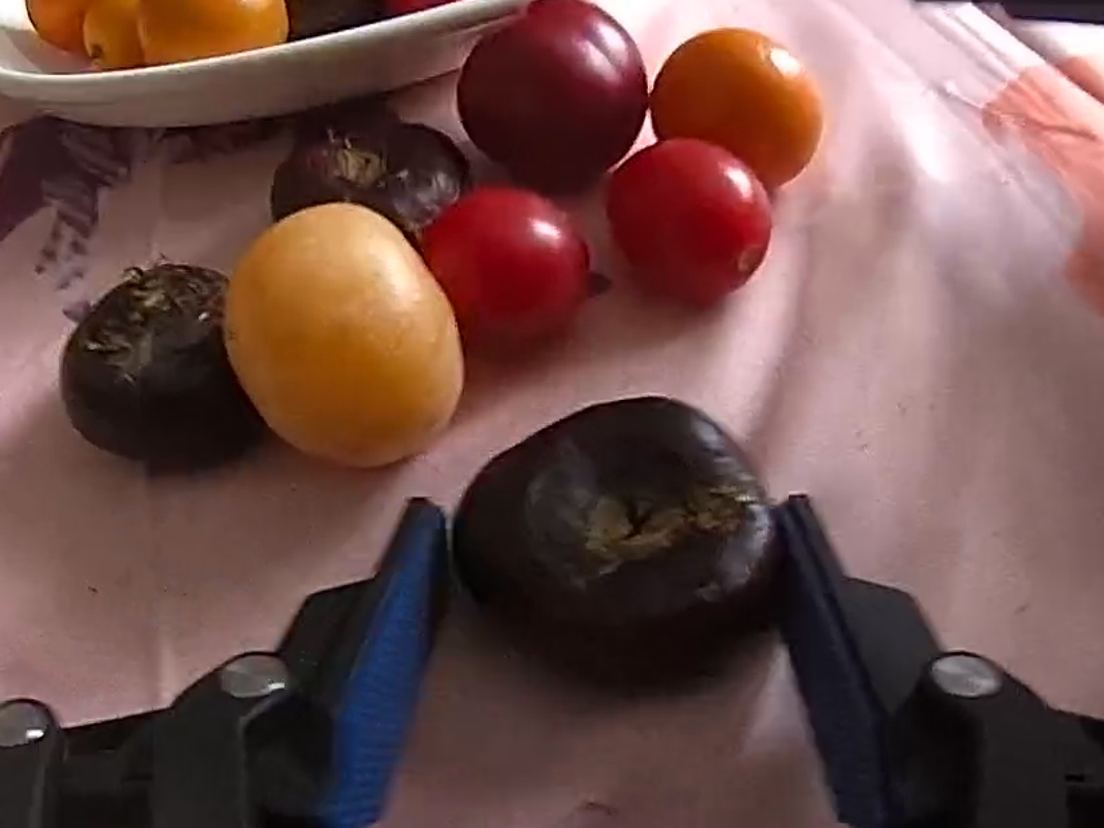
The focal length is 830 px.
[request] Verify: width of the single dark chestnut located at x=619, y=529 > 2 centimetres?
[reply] Yes.
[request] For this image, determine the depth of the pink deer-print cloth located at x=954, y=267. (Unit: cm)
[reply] 16.4 centimetres.
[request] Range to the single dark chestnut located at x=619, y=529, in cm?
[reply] 10.7 centimetres.
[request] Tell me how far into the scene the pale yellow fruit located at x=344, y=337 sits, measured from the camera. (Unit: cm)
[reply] 11.1 centimetres.
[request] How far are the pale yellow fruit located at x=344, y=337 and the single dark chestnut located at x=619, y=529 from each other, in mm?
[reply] 46 millimetres.
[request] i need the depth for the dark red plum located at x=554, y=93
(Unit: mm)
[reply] 160 millimetres.
